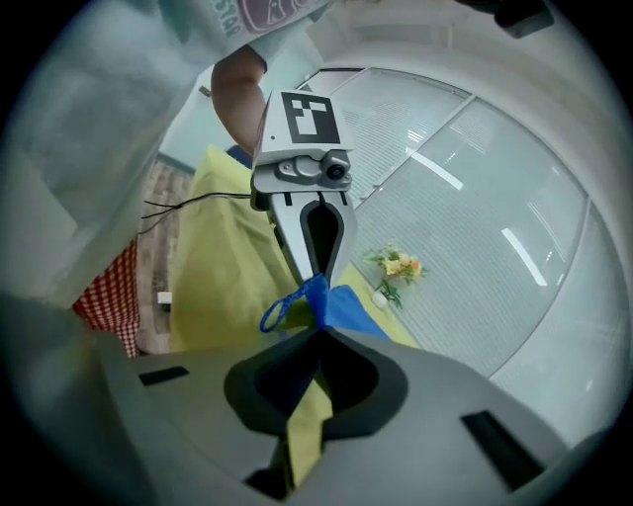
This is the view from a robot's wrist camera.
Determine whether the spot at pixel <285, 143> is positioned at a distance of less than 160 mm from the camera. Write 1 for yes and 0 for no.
1
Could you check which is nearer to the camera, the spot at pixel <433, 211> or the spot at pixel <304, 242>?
Of the spot at pixel <433, 211> and the spot at pixel <304, 242>, the camera is closer to the spot at pixel <304, 242>.
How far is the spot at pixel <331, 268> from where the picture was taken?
The depth at the spot at pixel <331, 268> is 143 mm.
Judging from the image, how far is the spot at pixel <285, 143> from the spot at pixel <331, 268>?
In the real scene, the spot at pixel <285, 143> and the spot at pixel <331, 268> are separated by 116 mm, point to point.
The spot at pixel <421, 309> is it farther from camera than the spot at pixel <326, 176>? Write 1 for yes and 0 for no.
1
